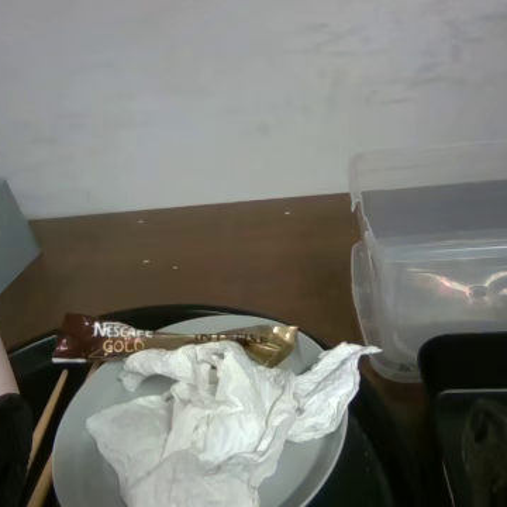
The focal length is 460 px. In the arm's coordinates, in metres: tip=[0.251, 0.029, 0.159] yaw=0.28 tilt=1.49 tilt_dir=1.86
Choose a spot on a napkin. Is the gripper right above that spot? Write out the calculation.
Napkin: at (220, 409)
Where the gripper would land: below the picture
Offset right in the picture ≈ -0.043 m
Offset up in the picture ≈ 0.155 m
Picture right, in the arm's axes = (cos(yaw), sin(yaw)) = (cos(0.28), sin(0.28)) = (0.961, 0.276)
Picture up, in the arm's axes = (-sin(yaw), cos(yaw)) = (-0.276, 0.961)
Move = offset right × picture right + offset up × picture up = -0.043 × (0.961, 0.276) + 0.155 × (-0.276, 0.961) = (-0.084, 0.137) m
Target = tip + move = (0.251, 0.029) + (-0.084, 0.137) = (0.167, 0.166) m
Length of the move = √((-0.084)² + 0.137²) = 0.161 m
Lined up (within 0.02 m)? 0.161 ≥ 0.02, so no
